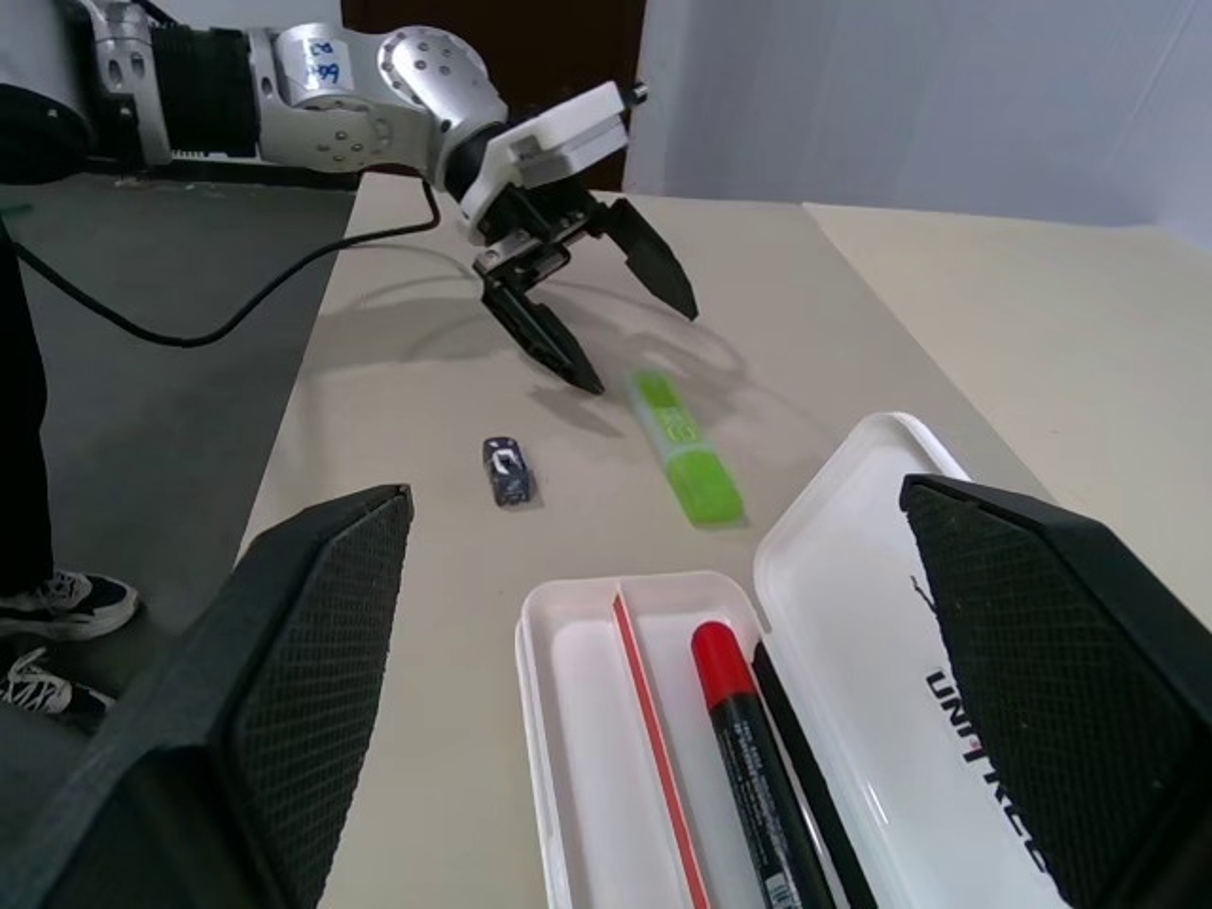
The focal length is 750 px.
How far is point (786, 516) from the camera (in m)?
0.280
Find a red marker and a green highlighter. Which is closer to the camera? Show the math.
Red marker: at (781, 847), depth ≈ 21.7 cm
Green highlighter: at (709, 497), depth ≈ 34.2 cm
Comparison: 21.7 < 34.2
Closer: red marker
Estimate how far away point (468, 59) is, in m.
0.356
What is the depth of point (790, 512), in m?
0.279
